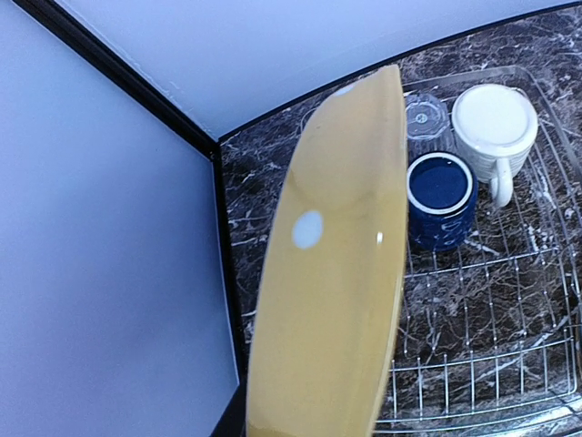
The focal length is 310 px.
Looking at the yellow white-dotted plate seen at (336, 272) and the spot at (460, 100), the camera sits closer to the yellow white-dotted plate seen at (336, 272).
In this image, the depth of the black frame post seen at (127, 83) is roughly 453 millimeters.
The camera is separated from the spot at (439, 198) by 275 millimeters.
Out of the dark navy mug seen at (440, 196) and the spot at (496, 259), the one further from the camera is the spot at (496, 259).
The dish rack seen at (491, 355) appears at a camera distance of 285 millimeters.
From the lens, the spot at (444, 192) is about 275 millimeters away.
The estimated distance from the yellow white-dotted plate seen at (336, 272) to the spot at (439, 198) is 262 millimeters.
